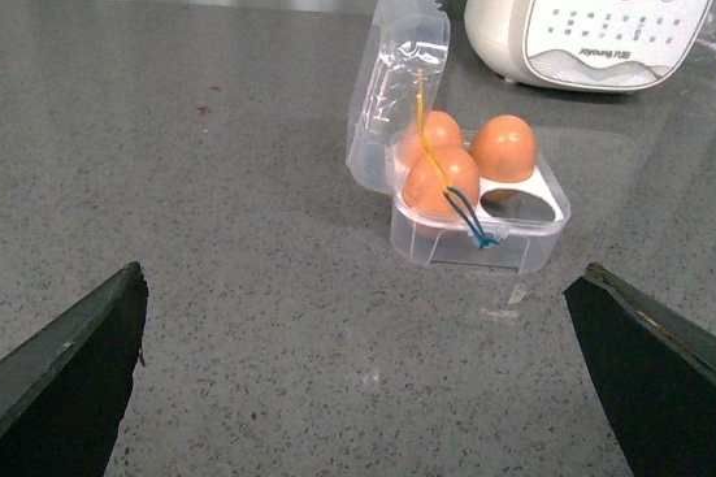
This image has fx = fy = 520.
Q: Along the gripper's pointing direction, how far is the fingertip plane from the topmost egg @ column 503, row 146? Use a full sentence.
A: Along the tool axis, the topmost egg @ column 503, row 146 sits beyond the tool tip by 7.8 inches.
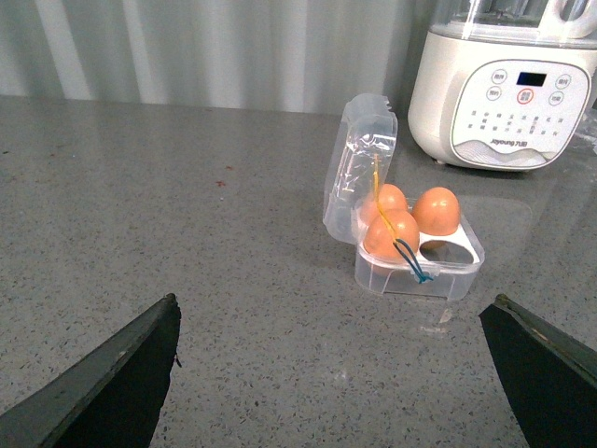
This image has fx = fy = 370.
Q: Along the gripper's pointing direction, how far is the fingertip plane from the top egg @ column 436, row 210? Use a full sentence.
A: Along the tool axis, the top egg @ column 436, row 210 sits beyond the tool tip by 7.8 inches.
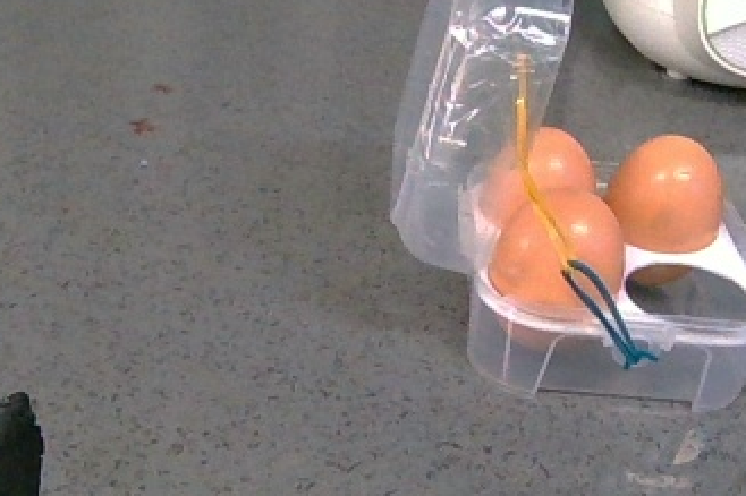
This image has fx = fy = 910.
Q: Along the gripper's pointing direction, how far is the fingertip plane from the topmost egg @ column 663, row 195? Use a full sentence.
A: Along the tool axis, the topmost egg @ column 663, row 195 sits beyond the tool tip by 7.8 inches.
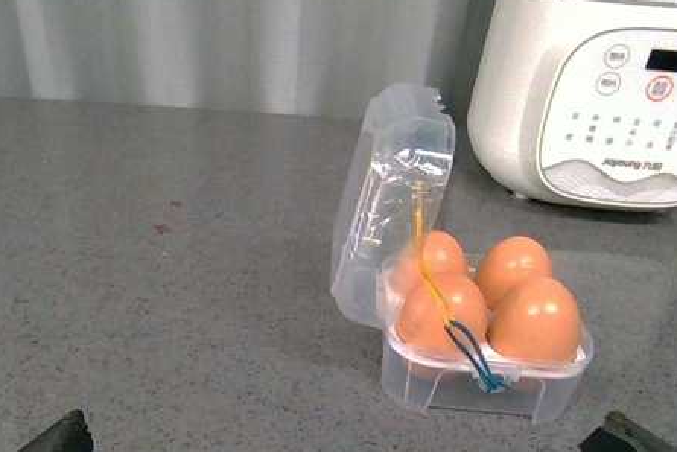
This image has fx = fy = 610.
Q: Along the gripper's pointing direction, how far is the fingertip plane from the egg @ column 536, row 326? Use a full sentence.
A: Along the tool axis, the egg @ column 536, row 326 sits beyond the tool tip by 6.1 inches.
